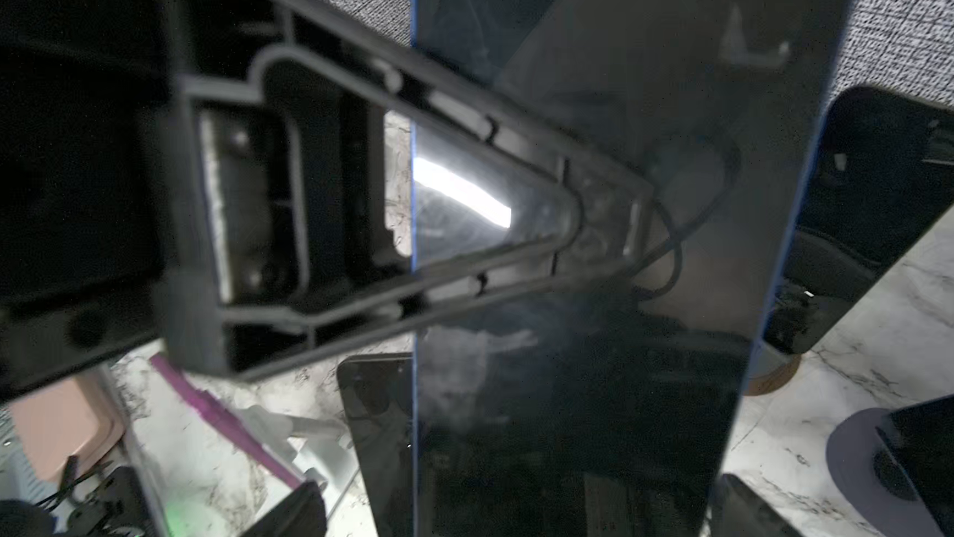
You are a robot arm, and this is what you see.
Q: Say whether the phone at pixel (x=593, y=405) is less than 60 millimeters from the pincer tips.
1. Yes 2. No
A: 1.
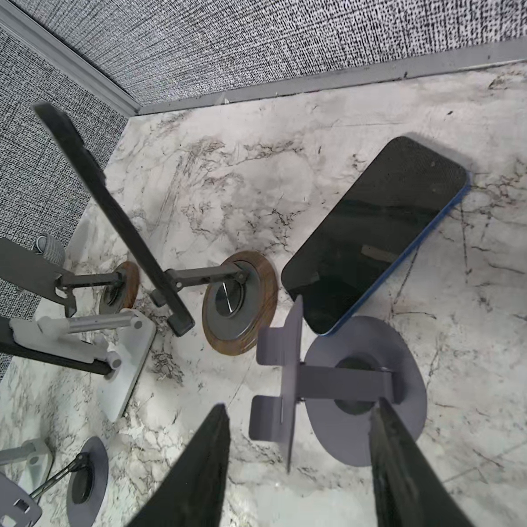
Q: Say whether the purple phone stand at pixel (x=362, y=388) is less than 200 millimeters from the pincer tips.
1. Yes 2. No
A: 1.
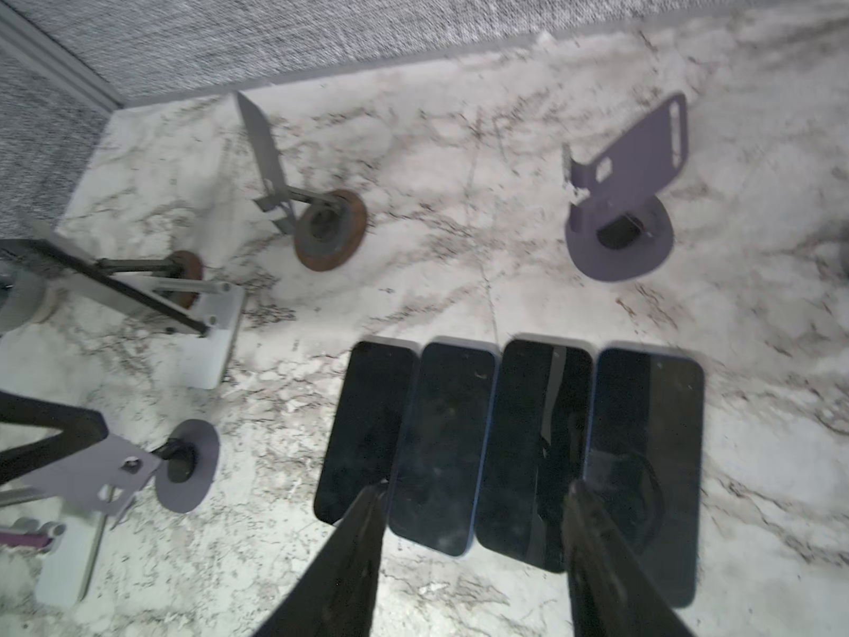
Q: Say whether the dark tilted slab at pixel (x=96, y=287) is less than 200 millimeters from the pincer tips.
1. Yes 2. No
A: 2.
